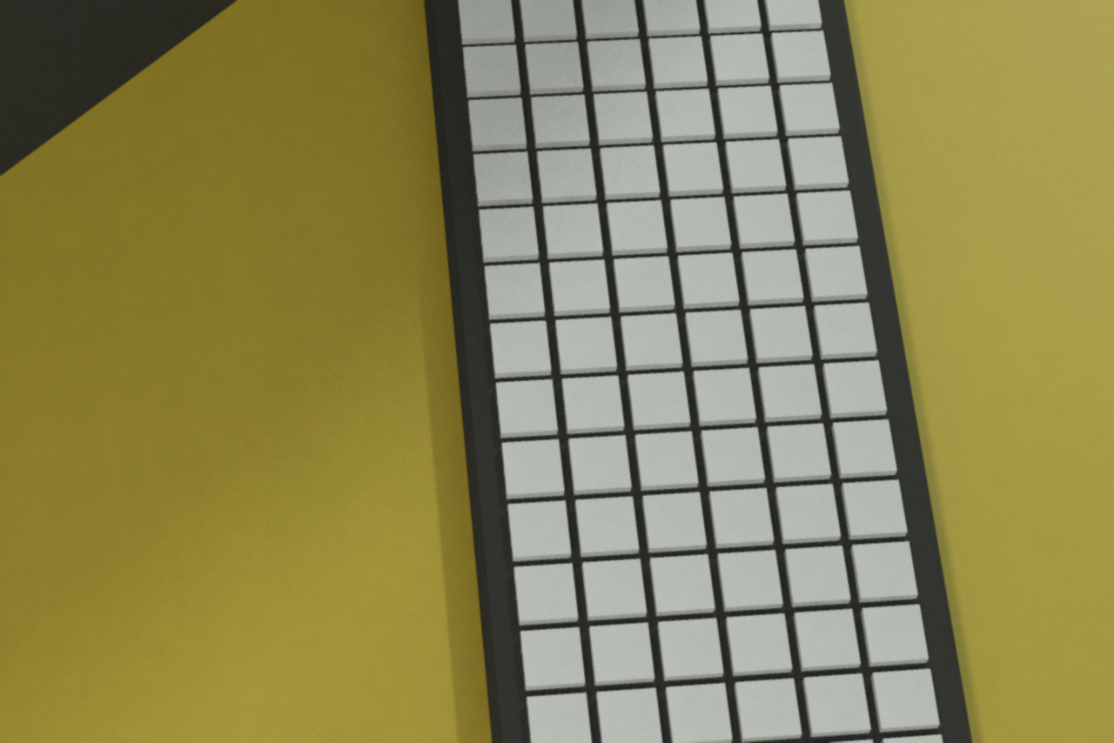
range the spot at column 528, row 104 to the spot at column 702, row 37 (millimeters): 60
camera depth of the spot at column 832, row 39 (millimeters): 853
the spot at column 528, row 104 depth from viewpoint (millimeters): 835
the spot at column 702, row 37 distance from lens (millimeters): 850
lens-to-spot at column 847, row 29 distance (millimeters): 857
sensor-to-spot at column 604, row 578 distance (millimeters): 764
distance from camera to the spot at column 244, row 85 (millimeters): 848
